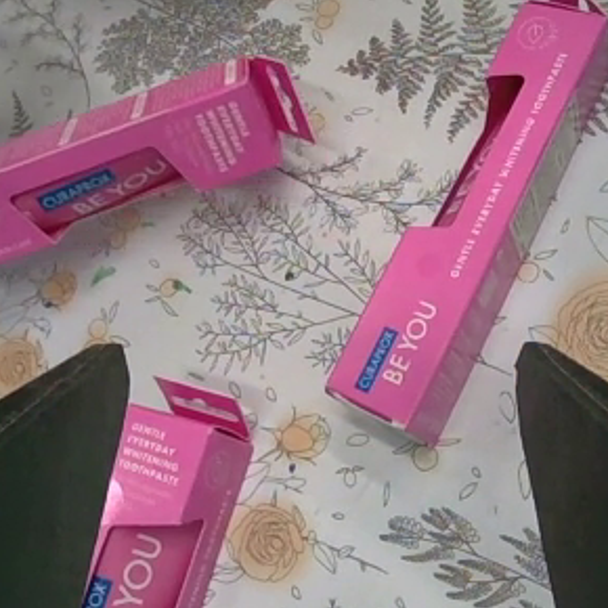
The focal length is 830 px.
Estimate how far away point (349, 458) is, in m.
0.297
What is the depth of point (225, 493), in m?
0.296
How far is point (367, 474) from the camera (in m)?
0.292
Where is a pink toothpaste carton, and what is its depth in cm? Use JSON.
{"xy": [202, 131], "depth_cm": 30.4}
